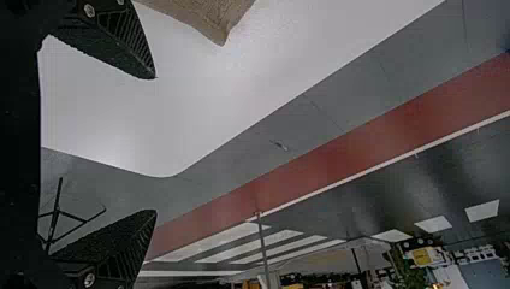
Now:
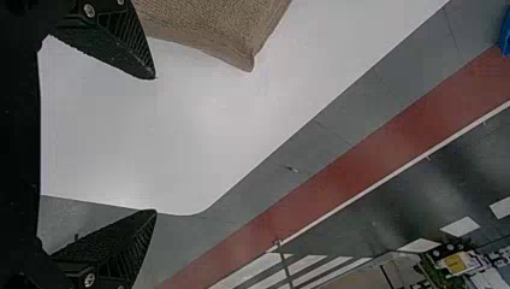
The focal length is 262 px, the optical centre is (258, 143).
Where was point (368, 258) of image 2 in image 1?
[342, 240]
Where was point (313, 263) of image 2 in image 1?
[289, 237]
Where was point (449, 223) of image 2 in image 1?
[424, 219]
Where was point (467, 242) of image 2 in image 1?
[436, 239]
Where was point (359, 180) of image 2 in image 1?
[345, 166]
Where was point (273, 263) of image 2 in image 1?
[251, 232]
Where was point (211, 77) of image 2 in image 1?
[182, 43]
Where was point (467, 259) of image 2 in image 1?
[433, 254]
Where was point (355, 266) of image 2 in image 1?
[329, 246]
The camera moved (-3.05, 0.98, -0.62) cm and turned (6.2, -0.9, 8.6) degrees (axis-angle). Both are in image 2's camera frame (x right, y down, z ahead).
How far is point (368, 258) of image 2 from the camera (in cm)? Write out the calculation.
Same point in image 1: (342, 240)
Lens distortion: small
With the camera's turn undone = (342, 240) rotated by (-6.2, 0.9, -8.6) degrees = (367, 259)
Disparity in x = 367 - 368 = -1 px, too small to triangulate
Estimated depth ≈ 535.7 cm
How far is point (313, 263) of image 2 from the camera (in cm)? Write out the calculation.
Same point in image 1: (289, 237)
Lens distortion: small
With the camera's turn undone = (289, 237) rotated by (-6.2, 0.9, -8.6) degrees = (311, 264)
Disparity in x = 311 - 313 = -2 px, too small to triangulate
Estimated depth ≈ 435.0 cm
